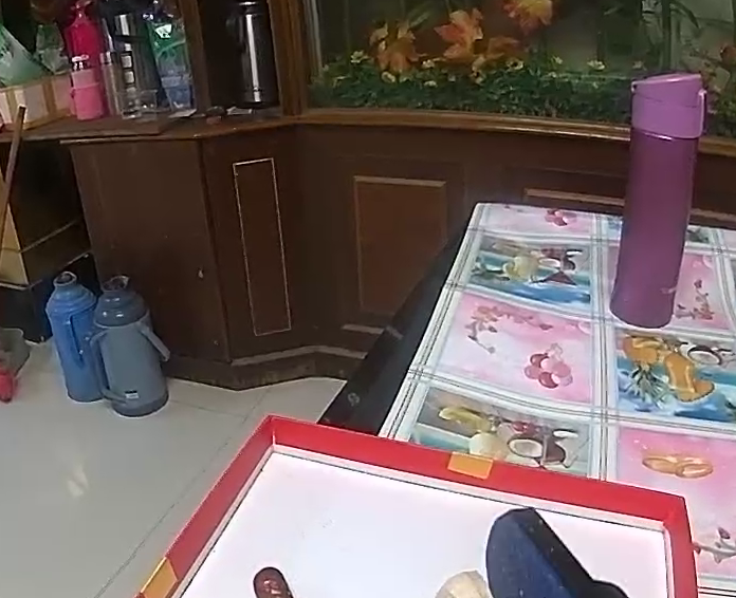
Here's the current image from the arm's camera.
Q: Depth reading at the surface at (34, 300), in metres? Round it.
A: 2.0 m.
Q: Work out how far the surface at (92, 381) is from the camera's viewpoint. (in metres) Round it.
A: 1.7 m.
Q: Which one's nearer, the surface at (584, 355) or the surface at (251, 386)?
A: The surface at (584, 355).
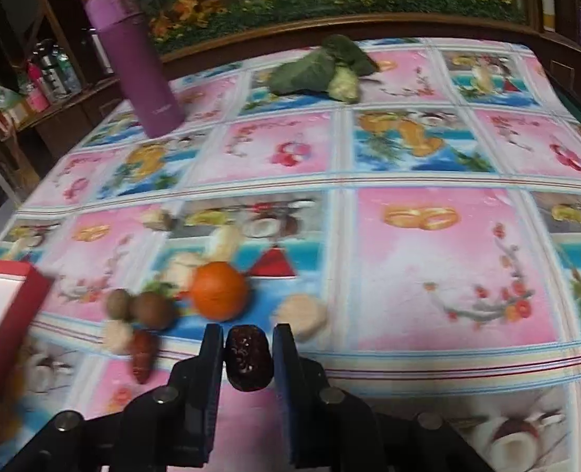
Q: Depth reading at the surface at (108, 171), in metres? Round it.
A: 0.4 m.
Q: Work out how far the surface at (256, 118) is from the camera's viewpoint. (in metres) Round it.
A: 0.4 m.
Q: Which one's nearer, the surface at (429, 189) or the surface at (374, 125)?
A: The surface at (429, 189).
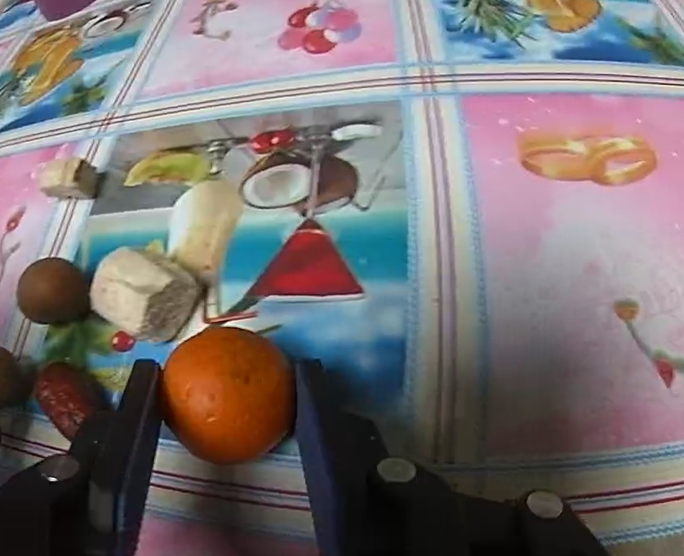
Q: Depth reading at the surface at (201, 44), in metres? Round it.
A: 0.2 m.
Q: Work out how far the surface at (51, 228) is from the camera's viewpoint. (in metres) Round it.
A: 0.2 m.
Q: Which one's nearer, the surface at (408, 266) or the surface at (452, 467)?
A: The surface at (452, 467).
